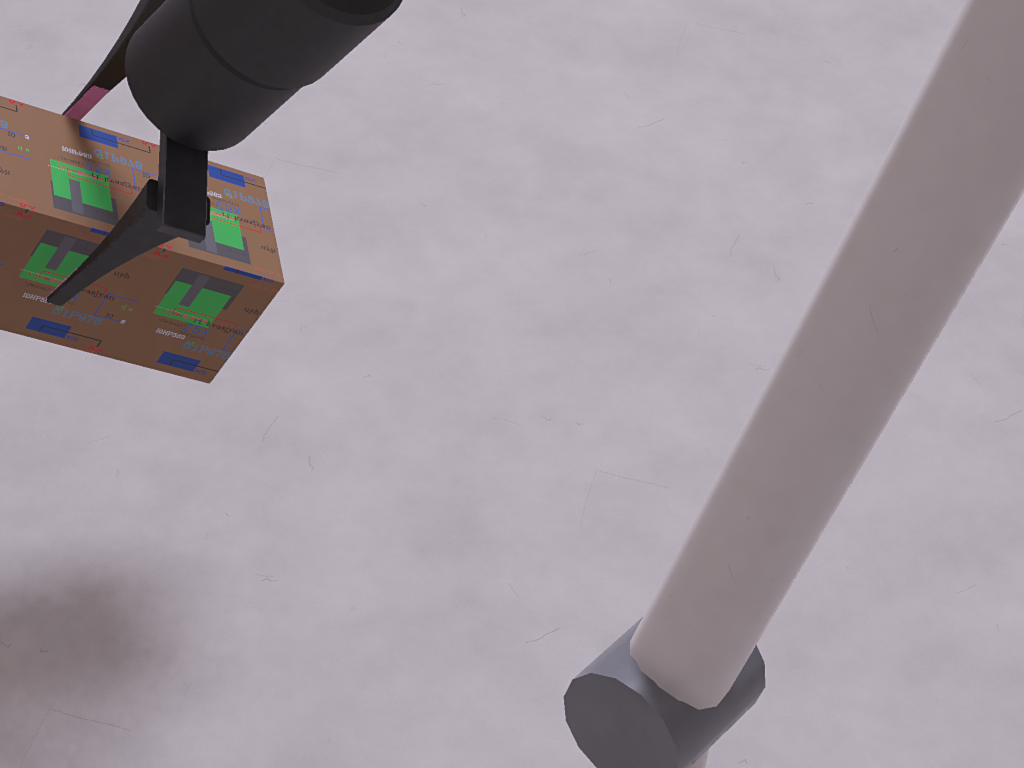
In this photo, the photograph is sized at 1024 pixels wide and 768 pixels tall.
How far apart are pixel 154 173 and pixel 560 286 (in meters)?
0.40

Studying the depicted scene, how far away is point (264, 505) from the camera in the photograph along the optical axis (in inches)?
51.71

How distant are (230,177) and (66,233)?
0.346ft

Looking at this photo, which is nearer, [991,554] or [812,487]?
[812,487]

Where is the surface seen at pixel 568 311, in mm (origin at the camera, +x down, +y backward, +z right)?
(-42, -1459, 33)

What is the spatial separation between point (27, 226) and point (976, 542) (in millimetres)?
552

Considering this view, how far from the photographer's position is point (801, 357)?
0.83 m

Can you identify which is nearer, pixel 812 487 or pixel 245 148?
pixel 812 487

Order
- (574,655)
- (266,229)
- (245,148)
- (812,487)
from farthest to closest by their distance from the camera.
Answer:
1. (245,148)
2. (574,655)
3. (266,229)
4. (812,487)

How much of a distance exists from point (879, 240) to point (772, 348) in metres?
0.67

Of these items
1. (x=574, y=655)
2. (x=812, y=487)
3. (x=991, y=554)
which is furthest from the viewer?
(x=991, y=554)

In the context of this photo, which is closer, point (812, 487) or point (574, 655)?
point (812, 487)

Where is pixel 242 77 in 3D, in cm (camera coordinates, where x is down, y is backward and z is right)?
(-11.7, -95.8, -10.3)

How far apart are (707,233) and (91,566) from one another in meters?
0.46

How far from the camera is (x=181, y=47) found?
96.3 cm

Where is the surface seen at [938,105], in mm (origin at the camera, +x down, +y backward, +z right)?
(-83, -744, 127)

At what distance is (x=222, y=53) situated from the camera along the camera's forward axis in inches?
37.29

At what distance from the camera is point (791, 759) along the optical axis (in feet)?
3.97

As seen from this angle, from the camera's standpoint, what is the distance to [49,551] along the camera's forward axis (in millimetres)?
1274

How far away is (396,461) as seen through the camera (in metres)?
1.35

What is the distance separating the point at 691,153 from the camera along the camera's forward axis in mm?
1592

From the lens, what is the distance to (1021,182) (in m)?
0.76

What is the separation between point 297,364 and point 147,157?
0.29m
